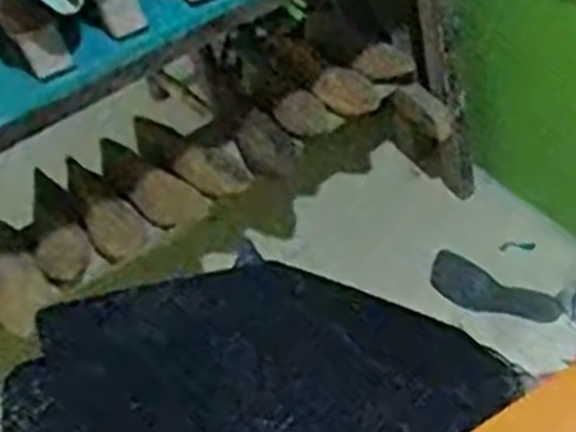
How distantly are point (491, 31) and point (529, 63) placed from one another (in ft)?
0.285

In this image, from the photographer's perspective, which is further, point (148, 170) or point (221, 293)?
point (148, 170)

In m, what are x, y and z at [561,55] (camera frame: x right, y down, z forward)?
(0.441, -0.261, 1.579)

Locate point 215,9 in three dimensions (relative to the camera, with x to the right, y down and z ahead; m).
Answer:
(-0.085, -0.264, 1.356)

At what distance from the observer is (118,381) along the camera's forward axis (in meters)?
0.960

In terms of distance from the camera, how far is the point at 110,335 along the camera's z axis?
98.2 cm

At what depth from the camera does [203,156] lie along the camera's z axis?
1718mm

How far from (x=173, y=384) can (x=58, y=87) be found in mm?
458

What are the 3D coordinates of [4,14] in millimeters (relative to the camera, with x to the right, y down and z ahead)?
(-320, -232, 1284)

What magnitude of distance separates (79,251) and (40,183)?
169 millimetres

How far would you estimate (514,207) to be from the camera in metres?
1.741

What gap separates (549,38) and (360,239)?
52.8 cm

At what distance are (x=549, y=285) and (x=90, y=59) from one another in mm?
819

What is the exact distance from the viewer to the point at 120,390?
956 millimetres

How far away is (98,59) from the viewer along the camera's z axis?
1306 millimetres

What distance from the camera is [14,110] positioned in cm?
124.2

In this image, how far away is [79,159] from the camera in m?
1.671

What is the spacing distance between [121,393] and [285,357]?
15.1 cm

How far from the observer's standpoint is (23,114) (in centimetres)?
123.9
